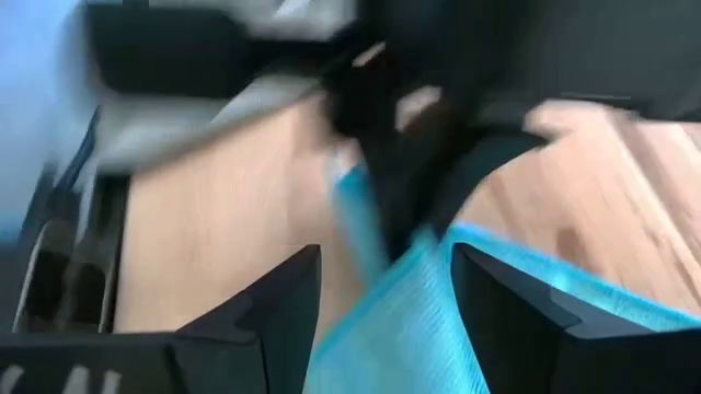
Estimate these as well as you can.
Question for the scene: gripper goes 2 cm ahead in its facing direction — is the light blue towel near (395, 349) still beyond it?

Yep

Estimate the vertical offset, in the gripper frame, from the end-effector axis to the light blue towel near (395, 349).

Down by 7.5 cm

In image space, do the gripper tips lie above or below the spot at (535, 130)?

Below

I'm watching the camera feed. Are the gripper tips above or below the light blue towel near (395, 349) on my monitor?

Above

